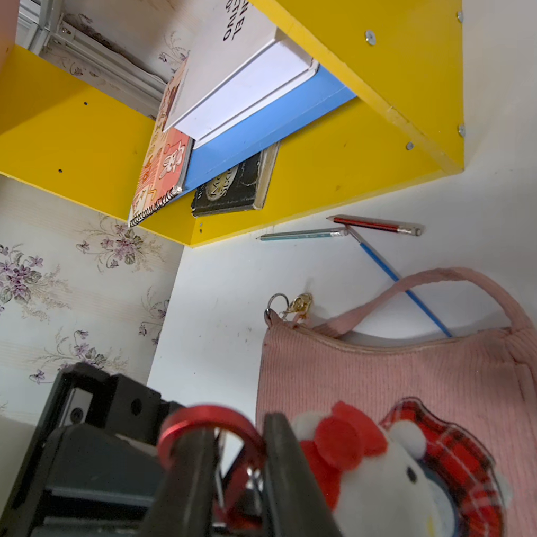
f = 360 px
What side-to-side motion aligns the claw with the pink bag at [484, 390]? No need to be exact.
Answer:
Right 6 inches.
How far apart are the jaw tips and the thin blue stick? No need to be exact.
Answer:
13 inches.
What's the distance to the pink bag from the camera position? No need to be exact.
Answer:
8 inches.
